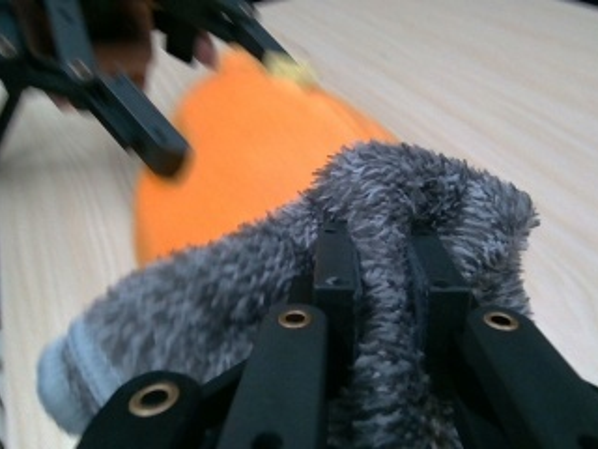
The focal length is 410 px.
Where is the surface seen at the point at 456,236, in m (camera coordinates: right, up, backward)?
(0.037, -0.003, -0.093)

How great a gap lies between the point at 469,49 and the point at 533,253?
10.36 inches

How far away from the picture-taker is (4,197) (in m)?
0.296

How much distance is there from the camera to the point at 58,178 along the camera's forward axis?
30.5 cm

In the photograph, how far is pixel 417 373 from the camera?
75 millimetres

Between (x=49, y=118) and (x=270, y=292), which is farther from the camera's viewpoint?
(x=49, y=118)

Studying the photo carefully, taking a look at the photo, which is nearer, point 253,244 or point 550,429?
point 550,429

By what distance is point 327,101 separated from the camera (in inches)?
5.90

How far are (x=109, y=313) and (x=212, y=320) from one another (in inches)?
0.80

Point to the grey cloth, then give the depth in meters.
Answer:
(423, 201), 0.095 meters

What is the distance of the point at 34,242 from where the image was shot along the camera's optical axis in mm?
261

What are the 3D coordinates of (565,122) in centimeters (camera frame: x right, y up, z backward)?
(19.9, 7.6, -28.7)

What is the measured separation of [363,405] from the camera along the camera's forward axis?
0.073 meters

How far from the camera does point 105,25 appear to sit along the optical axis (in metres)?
0.201

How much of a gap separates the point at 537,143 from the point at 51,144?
371 mm

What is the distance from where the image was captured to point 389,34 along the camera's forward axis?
42.9 centimetres

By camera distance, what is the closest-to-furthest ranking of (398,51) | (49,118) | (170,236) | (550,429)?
1. (550,429)
2. (170,236)
3. (49,118)
4. (398,51)

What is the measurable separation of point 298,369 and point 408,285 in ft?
0.119
